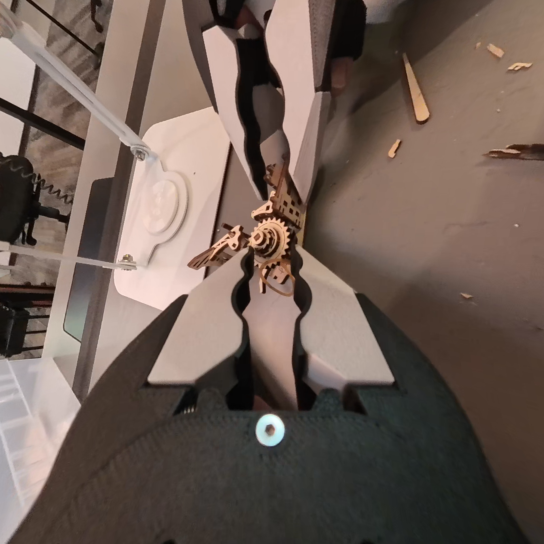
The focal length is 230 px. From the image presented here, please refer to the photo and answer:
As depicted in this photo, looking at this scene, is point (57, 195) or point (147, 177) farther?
point (57, 195)

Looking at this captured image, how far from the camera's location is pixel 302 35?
107 mm

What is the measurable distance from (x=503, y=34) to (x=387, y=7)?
82 mm

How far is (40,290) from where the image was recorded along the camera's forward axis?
1788 mm

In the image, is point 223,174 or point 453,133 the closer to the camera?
point 453,133

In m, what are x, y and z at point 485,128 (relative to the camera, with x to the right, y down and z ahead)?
(0.122, -0.082, 0.130)

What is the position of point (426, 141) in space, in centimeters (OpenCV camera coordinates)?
(9.8, -8.3, 14.4)

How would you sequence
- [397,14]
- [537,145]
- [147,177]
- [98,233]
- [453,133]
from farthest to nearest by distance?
[98,233] > [147,177] > [397,14] > [453,133] > [537,145]

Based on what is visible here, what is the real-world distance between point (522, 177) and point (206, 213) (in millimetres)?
229

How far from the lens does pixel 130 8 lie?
0.385 meters

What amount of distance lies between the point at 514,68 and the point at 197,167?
24.7 cm

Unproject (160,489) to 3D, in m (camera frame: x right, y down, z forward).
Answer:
(-0.020, 0.039, 0.041)

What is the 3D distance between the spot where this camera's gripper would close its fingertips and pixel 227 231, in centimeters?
8.6

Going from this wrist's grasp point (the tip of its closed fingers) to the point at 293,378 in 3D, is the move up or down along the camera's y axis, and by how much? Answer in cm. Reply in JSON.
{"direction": "down", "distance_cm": 9.5}

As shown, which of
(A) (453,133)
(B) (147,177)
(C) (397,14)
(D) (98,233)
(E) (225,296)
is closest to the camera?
(E) (225,296)

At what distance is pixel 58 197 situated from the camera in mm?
1177

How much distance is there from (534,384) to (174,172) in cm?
32.6

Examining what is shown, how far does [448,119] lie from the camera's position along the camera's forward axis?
0.140 meters

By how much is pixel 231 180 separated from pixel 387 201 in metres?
0.144

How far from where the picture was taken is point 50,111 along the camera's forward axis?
2.749m

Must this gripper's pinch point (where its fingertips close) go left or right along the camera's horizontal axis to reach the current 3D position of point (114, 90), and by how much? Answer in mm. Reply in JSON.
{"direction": "left", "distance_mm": 264}

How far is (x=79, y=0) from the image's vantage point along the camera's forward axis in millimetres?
2661

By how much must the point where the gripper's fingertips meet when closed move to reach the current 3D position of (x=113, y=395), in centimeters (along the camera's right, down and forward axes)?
(-4.1, 4.8, -9.2)

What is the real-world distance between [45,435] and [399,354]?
0.391 metres

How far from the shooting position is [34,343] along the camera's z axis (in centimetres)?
207.7

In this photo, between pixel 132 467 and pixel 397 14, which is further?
pixel 397 14

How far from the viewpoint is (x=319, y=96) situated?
0.387 feet
